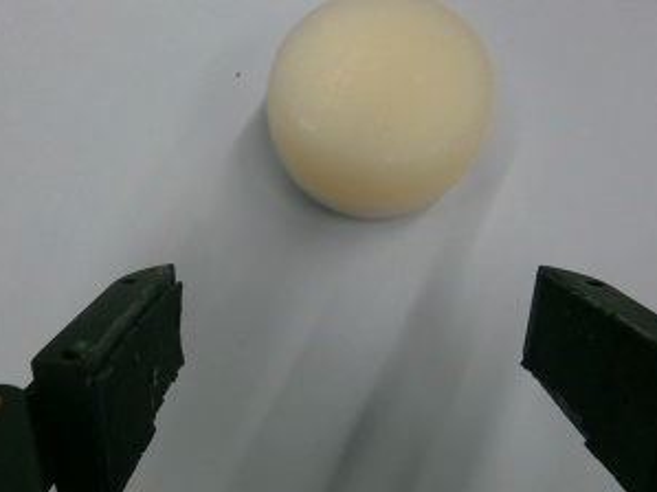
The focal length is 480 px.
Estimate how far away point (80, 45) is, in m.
0.19
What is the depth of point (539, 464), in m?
0.14
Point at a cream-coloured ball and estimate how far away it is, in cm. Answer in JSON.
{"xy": [381, 84], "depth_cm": 12.9}
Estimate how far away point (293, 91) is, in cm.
13.3
